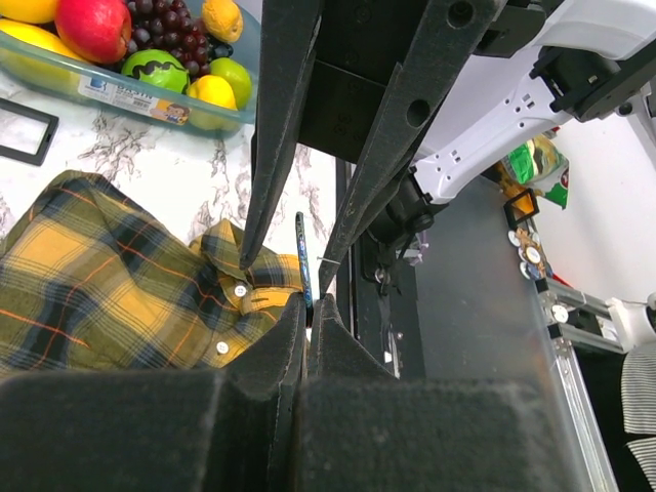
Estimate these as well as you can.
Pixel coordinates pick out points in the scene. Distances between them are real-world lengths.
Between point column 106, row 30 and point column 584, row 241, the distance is 118.1 cm.
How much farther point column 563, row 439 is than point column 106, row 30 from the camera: 27.9 cm.
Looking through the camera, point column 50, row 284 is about 33.8 cm away.
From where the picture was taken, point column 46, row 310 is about 33.6 cm away.
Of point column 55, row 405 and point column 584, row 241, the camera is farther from point column 584, row 241.
